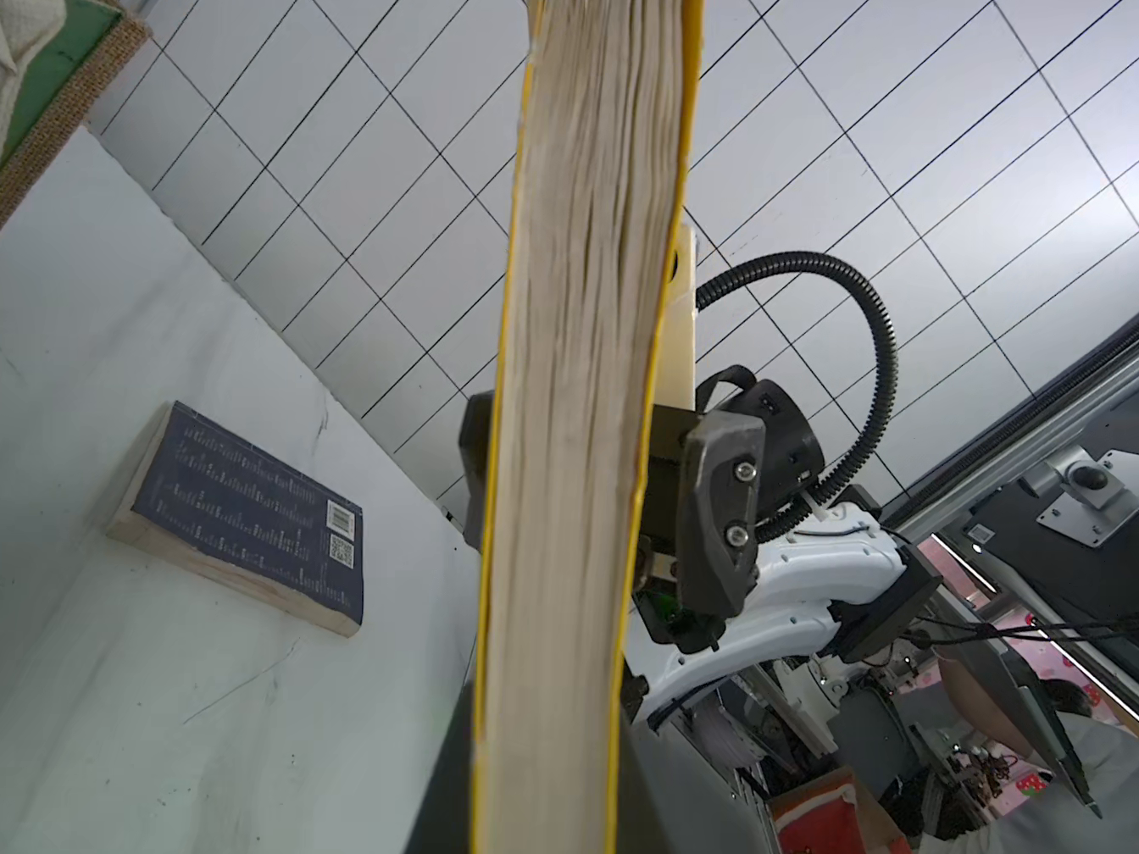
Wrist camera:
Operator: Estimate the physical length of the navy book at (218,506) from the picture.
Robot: 18.4 centimeters.
